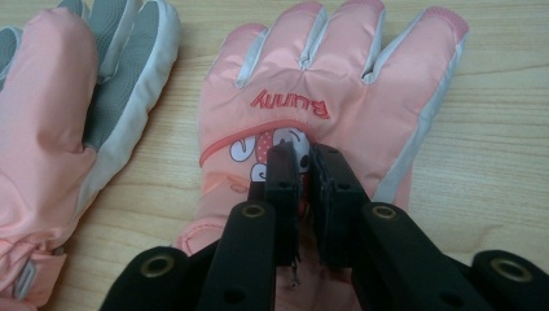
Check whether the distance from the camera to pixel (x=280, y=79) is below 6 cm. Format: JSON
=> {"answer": false}
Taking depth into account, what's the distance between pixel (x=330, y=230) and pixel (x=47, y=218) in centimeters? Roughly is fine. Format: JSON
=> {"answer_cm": 11}
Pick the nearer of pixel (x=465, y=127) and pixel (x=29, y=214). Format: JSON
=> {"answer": "pixel (x=29, y=214)"}
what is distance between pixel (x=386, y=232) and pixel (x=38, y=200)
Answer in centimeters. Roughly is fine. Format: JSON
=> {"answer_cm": 12}
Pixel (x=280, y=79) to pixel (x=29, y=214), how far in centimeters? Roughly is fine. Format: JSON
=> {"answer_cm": 11}
